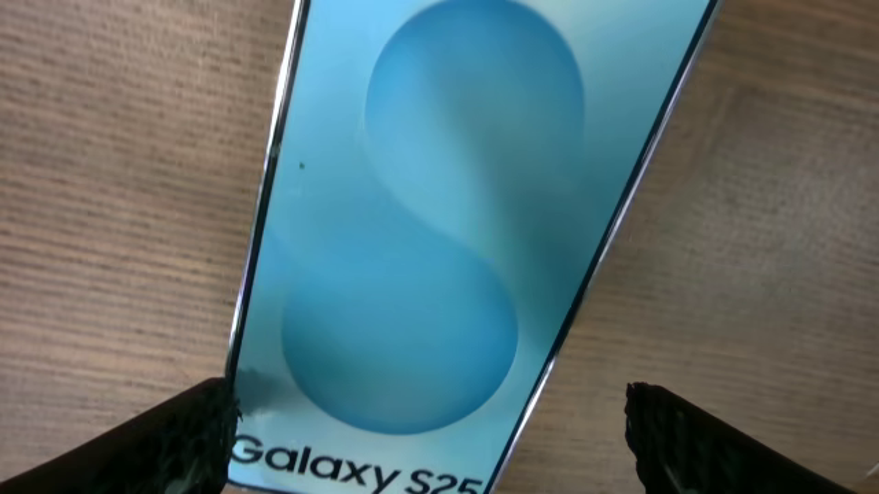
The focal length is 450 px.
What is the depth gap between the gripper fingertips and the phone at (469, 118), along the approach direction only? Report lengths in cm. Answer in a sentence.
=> The fingertips would draw even with the phone at (469, 118) after a forward move of 1.5 cm.
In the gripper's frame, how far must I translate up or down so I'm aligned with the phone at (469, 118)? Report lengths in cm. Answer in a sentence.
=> The up/down move of the end effector in its own frame that lines it up with the phone at (469, 118) is 5.7 cm up.
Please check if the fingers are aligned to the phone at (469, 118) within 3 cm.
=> No.
